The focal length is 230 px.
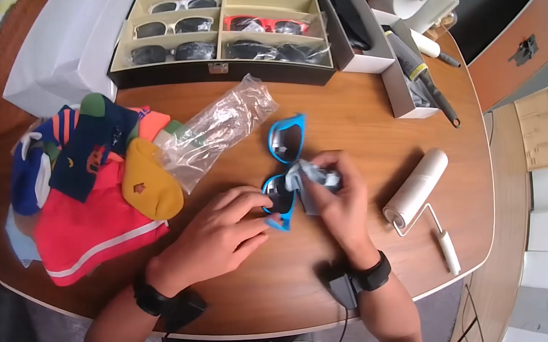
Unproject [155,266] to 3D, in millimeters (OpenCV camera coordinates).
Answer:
(-137, 111, 227)

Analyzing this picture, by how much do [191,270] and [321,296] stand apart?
199 millimetres

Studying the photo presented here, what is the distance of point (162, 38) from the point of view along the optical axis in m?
0.278

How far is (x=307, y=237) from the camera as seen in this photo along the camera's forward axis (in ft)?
1.034

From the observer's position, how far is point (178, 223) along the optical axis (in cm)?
28.3

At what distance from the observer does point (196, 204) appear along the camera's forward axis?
0.295 m

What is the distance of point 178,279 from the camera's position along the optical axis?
224 millimetres

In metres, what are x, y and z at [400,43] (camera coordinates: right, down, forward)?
(0.245, -0.243, 0.341)

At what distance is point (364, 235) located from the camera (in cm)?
26.9

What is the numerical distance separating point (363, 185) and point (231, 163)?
174mm

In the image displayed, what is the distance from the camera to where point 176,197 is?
282 mm

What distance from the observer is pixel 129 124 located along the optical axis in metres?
0.245

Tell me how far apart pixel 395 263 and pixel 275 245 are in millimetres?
211

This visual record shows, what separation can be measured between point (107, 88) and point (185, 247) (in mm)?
250

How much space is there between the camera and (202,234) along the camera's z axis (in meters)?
0.236

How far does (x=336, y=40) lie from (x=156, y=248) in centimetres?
43.8

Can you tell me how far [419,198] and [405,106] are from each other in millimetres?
155

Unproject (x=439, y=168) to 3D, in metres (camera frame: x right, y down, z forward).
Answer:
(0.286, -0.006, 0.322)
